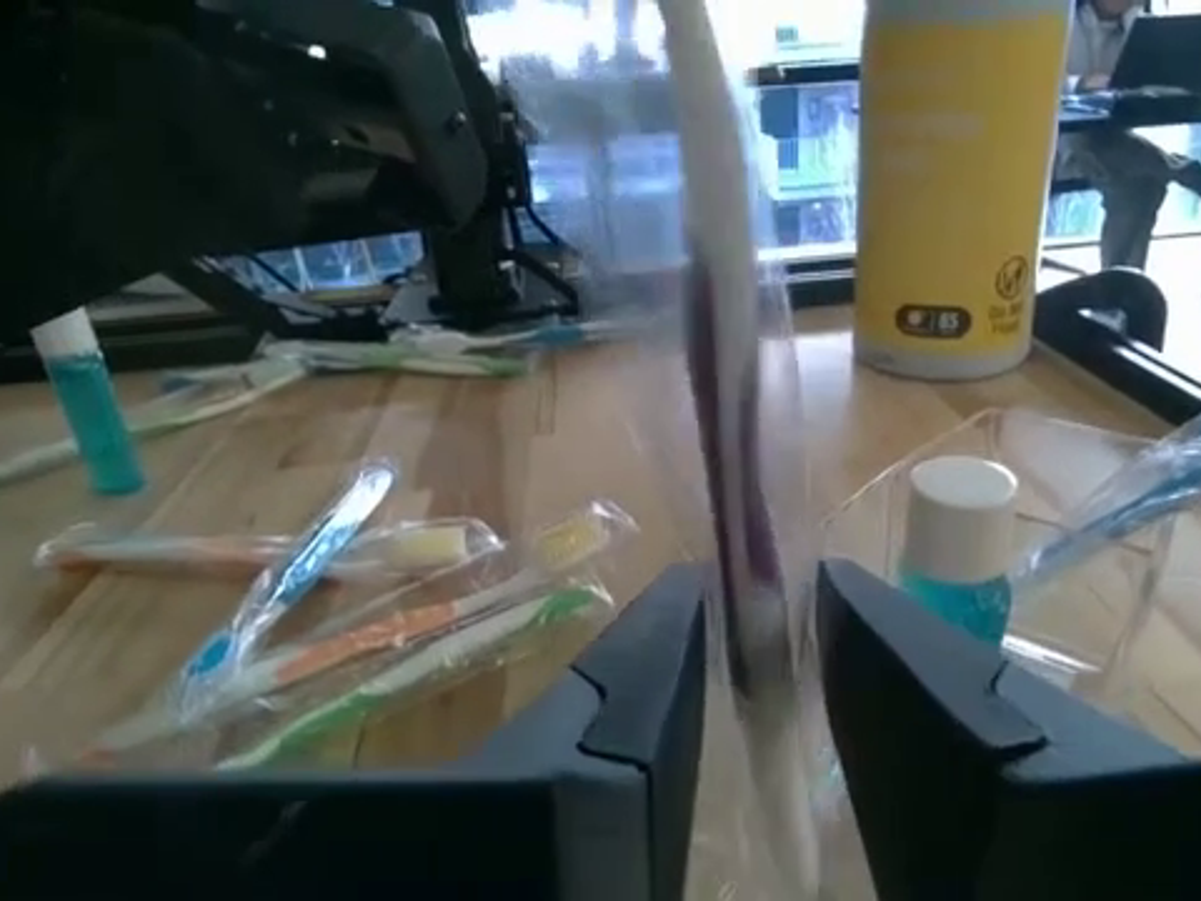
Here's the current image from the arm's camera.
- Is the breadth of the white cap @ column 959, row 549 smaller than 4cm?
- Yes.
